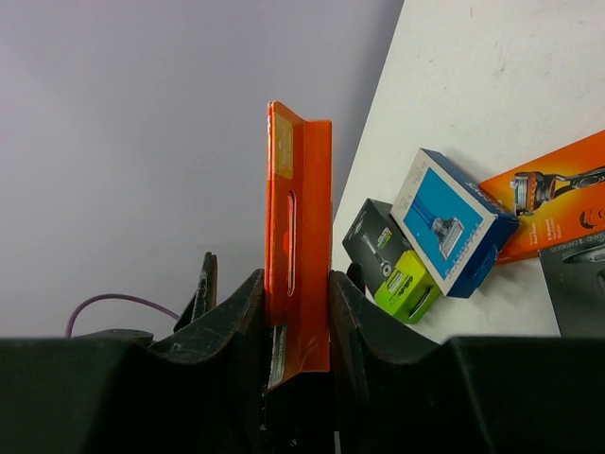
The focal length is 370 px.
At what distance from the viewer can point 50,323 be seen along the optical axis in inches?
27.50

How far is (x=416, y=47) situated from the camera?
2.158 feet

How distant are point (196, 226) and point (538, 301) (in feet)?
1.896

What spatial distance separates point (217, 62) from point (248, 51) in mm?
60

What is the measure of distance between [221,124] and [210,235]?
0.722 ft

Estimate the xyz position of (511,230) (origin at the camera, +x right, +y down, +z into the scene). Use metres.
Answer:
(0.224, 0.005, 0.392)

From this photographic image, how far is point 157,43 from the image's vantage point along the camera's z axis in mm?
617

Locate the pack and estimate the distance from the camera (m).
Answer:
[299,218], 0.138 m

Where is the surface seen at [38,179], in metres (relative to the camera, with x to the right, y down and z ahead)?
(-0.441, -0.078, 0.619)

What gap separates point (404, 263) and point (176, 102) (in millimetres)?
474

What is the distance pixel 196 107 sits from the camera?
67.0 centimetres

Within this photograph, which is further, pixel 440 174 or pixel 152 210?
pixel 152 210

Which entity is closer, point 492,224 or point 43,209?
point 492,224

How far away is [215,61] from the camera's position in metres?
0.659

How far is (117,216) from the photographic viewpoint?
26.71 inches

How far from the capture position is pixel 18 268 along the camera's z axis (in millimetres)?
651

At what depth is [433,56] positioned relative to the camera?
61.5cm

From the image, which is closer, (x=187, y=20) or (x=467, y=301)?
(x=467, y=301)
